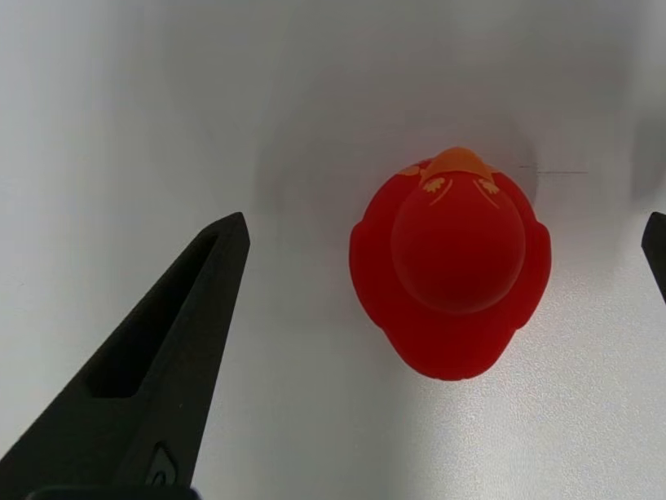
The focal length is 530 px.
| distant one of the duck, the spot at pixel (x=346, y=328) | The spot at pixel (x=346, y=328). |
| the spot at pixel (x=244, y=378) depth | 5.9 inches. |
| farthest of the spot at pixel (x=404, y=466) and the spot at pixel (x=545, y=211) | The spot at pixel (x=404, y=466). |
